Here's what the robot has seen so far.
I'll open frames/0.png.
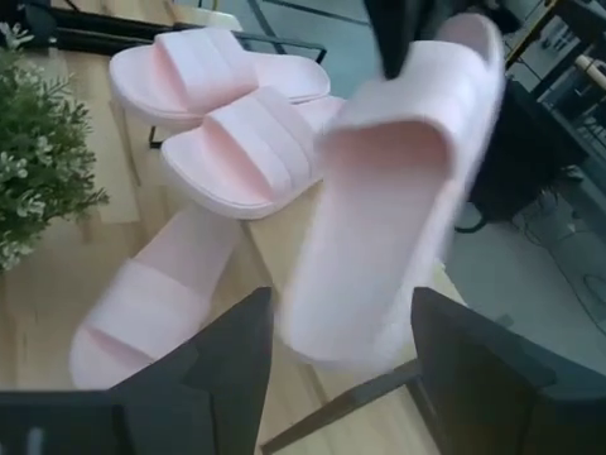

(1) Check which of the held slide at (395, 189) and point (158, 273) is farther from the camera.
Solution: My answer is point (158, 273).
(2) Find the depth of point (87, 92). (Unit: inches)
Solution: About 22.5 inches.
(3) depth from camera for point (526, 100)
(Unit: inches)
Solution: 89.7 inches.
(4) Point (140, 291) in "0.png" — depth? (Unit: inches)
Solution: The depth is 14.9 inches.
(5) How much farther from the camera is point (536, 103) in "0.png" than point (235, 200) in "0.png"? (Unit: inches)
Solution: Depth difference is 77.5 inches.
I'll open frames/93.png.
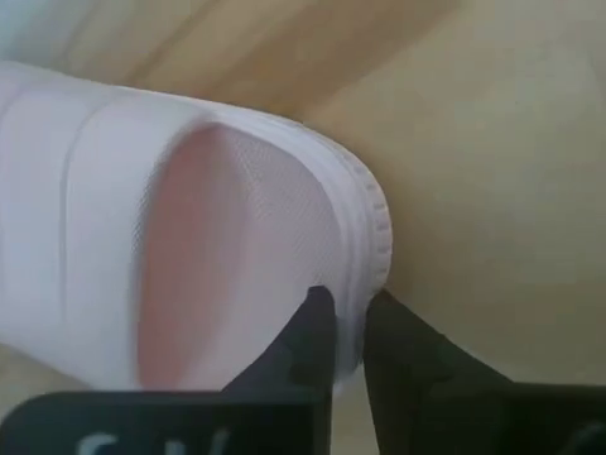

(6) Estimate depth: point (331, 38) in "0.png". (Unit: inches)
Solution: I'd estimate 118.1 inches.
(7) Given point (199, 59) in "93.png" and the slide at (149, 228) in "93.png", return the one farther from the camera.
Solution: I think point (199, 59) in "93.png".
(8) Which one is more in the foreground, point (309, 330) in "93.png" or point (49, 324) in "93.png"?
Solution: The closer one is point (309, 330) in "93.png".
